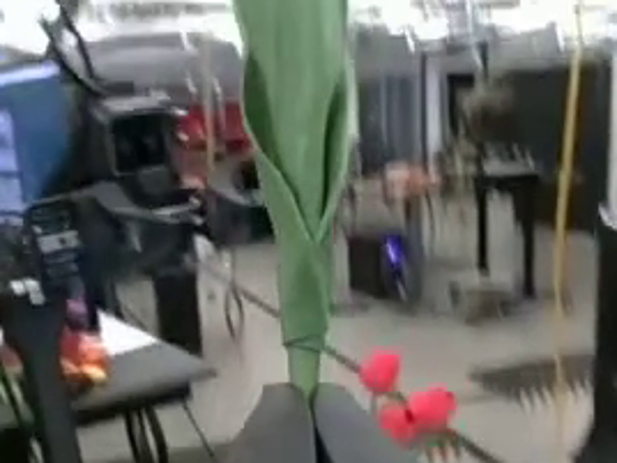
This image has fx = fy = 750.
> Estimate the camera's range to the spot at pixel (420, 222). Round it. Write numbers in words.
five hundred ninety-three centimetres
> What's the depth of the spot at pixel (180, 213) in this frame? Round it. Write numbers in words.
fifty-four centimetres
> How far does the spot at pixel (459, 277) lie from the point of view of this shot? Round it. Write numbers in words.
five hundred seventy-eight centimetres
